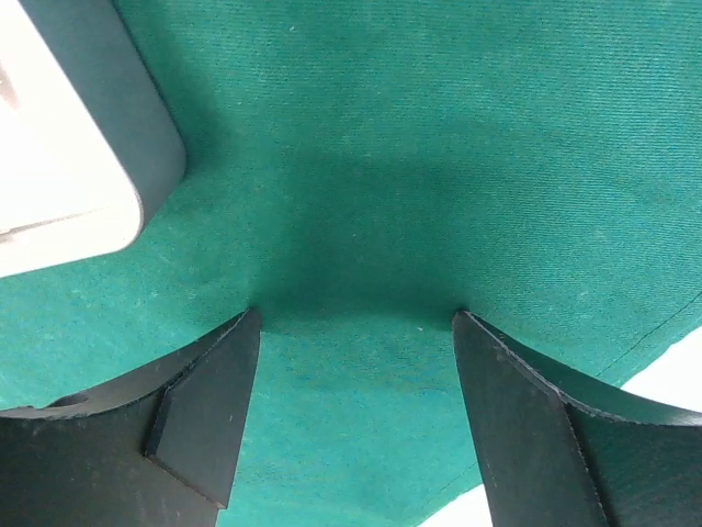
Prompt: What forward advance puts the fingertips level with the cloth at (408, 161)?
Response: 1.3 centimetres

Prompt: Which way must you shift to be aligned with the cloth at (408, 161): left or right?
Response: Right

